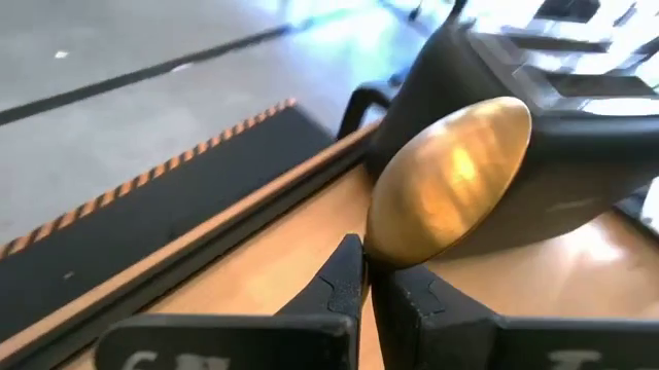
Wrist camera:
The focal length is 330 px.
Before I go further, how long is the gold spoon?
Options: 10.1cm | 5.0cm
5.0cm

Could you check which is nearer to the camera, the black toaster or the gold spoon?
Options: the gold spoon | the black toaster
the gold spoon

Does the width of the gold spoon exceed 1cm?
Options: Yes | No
Yes

